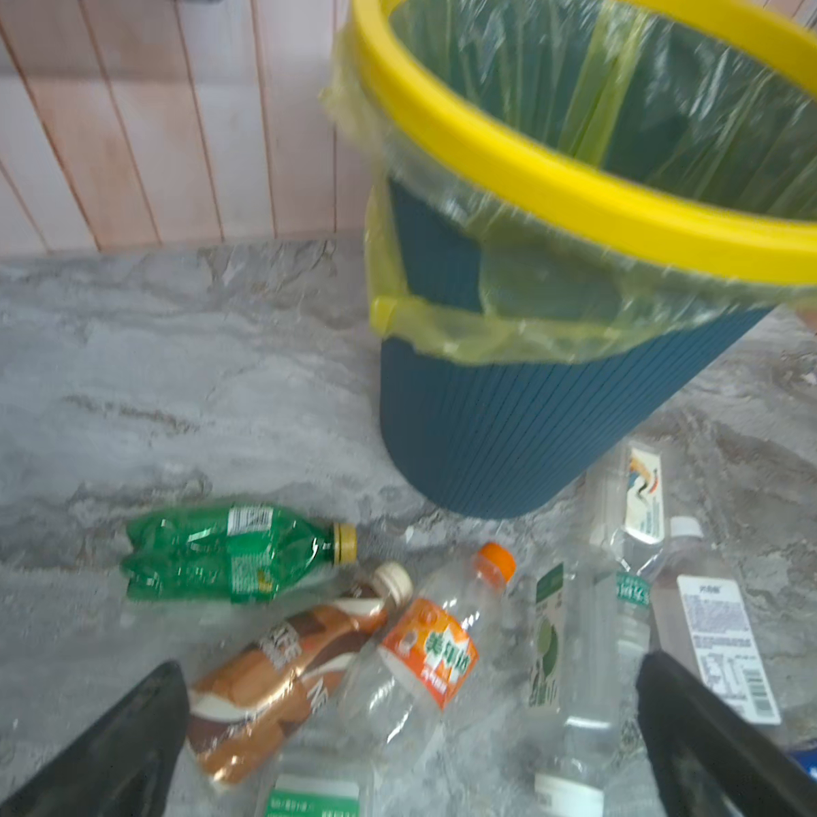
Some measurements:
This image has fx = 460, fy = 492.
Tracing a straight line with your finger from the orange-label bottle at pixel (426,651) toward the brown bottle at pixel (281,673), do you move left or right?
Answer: left
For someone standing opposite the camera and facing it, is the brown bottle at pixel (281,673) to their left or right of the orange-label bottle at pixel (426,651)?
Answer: right
